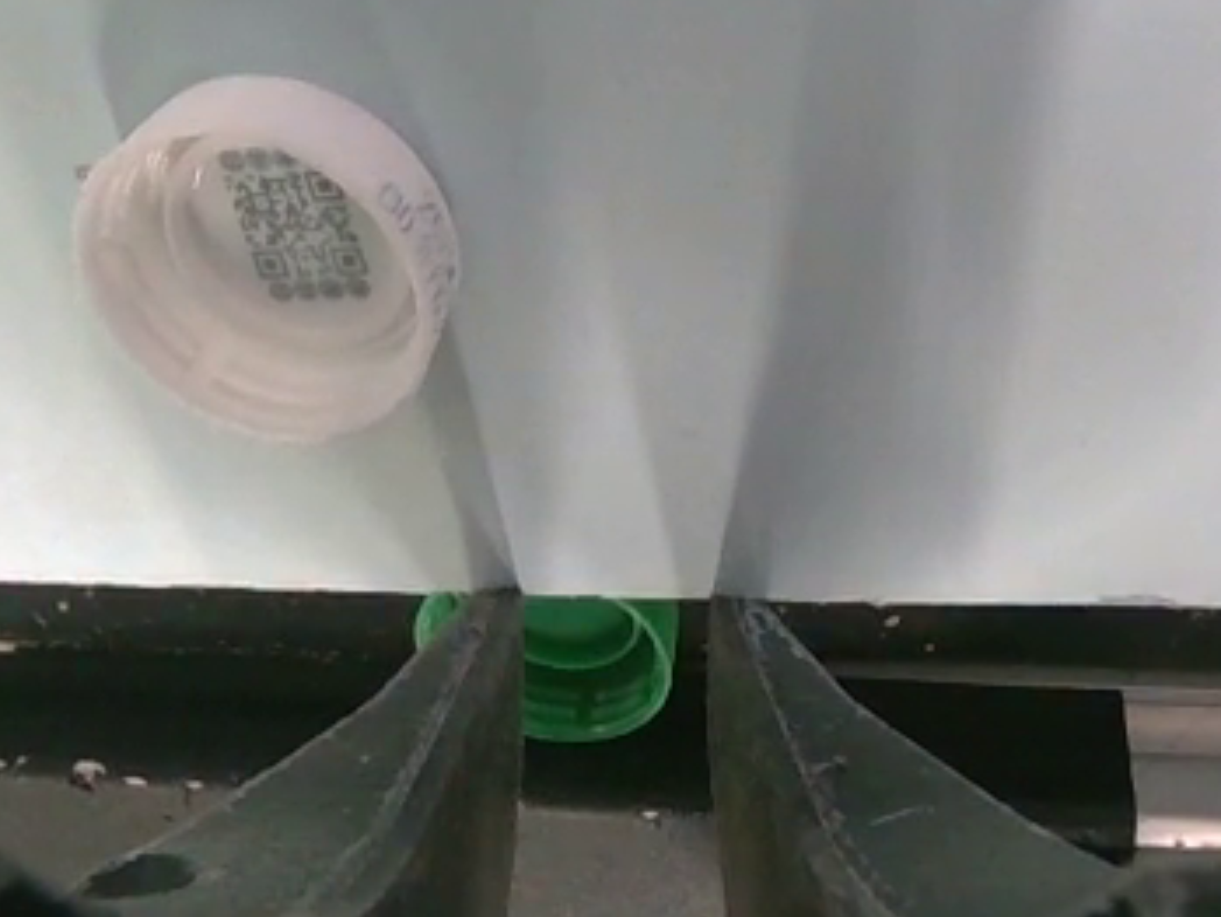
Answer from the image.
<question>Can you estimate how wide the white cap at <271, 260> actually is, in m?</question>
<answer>It measures about 0.030m.</answer>
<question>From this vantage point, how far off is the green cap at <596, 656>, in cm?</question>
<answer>Maybe 16.0cm.</answer>
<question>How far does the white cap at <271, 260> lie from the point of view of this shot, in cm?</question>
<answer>Estimated at 12.1cm.</answer>
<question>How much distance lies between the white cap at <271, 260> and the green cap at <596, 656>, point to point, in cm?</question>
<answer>About 6.3cm apart.</answer>
